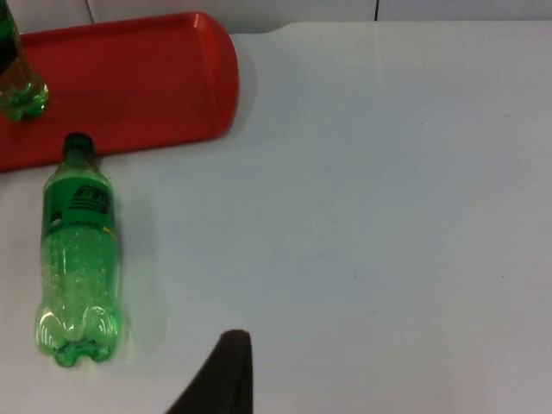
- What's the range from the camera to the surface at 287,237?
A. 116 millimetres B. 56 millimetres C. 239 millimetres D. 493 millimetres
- D
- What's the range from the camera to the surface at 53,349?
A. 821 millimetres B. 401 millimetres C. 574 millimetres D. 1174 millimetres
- B
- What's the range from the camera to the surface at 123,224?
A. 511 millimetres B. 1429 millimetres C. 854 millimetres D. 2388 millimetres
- A
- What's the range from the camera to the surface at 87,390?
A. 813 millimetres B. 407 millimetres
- B
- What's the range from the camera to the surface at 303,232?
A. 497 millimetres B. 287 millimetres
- A
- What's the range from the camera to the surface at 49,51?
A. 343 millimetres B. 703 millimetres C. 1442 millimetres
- B
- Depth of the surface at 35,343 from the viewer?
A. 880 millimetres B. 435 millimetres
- B
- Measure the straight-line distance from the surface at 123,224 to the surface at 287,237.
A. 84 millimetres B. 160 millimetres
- B
